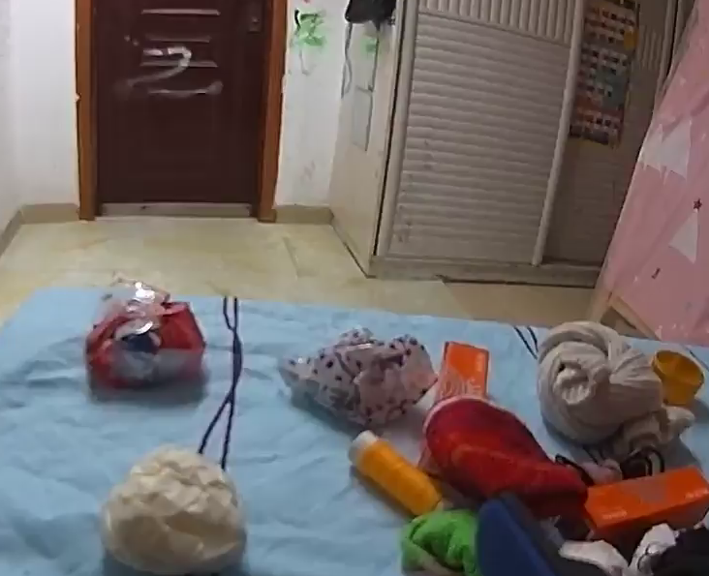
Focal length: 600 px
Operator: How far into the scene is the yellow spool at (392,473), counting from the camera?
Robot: approximately 25 cm
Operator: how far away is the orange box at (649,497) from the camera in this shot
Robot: approximately 24 cm
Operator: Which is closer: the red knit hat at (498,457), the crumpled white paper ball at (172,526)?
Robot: the crumpled white paper ball
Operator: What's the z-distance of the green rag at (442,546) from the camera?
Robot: approximately 20 cm
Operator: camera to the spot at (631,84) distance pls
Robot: approximately 235 cm
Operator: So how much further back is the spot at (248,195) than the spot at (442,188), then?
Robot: approximately 47 cm
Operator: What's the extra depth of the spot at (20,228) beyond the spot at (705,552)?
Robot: approximately 216 cm
